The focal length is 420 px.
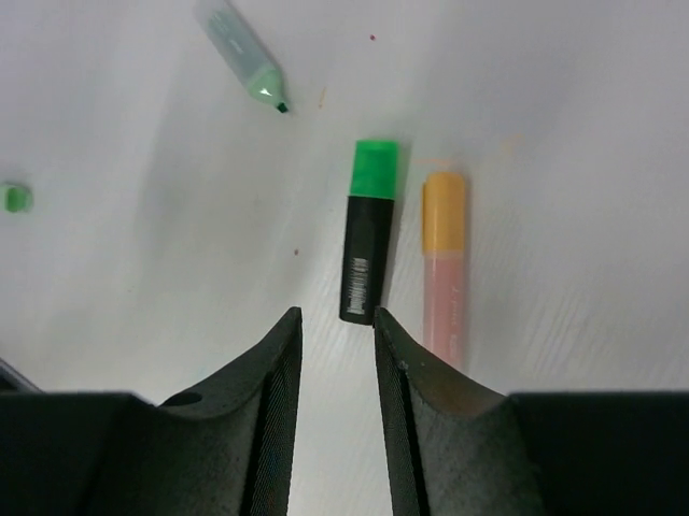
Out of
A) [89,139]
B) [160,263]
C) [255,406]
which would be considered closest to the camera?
[255,406]

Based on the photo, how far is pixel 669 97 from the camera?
0.640ft

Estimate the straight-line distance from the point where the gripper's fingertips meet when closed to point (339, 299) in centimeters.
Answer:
10.9

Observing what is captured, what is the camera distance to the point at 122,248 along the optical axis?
32.3 cm

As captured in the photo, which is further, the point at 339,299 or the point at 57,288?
the point at 57,288

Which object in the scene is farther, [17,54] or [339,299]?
[17,54]

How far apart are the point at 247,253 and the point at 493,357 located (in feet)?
0.543

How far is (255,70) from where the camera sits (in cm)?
26.4

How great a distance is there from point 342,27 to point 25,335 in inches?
14.49

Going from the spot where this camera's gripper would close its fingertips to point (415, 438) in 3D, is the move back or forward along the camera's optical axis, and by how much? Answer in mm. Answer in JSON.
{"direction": "back", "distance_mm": 82}

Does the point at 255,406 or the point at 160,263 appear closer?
the point at 255,406

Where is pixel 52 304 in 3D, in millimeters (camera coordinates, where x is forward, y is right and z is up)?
(354, -247, -39)

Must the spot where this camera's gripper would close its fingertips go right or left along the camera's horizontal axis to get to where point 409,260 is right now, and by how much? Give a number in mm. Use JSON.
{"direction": "right", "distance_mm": 40}

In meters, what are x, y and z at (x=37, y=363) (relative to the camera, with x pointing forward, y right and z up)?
(0.363, -0.267, -0.091)

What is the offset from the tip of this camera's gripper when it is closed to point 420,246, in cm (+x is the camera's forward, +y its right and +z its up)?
(9.0, 4.6, 2.8)

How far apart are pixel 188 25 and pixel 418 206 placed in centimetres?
21.1

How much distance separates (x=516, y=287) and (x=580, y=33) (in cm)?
13.1

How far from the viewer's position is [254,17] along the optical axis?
275 millimetres

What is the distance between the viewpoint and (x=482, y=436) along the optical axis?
1.75 inches

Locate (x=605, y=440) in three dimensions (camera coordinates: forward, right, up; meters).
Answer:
(0.033, 0.021, -0.014)

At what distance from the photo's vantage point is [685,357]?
195 millimetres

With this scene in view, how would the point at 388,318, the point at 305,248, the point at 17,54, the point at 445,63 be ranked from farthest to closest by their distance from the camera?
the point at 17,54 > the point at 305,248 > the point at 445,63 > the point at 388,318

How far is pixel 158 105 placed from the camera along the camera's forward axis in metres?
0.306

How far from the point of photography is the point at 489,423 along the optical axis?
4.2cm

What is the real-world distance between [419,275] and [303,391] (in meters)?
0.106

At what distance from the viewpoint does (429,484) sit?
0.064 metres

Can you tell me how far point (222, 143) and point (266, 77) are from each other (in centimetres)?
5.5
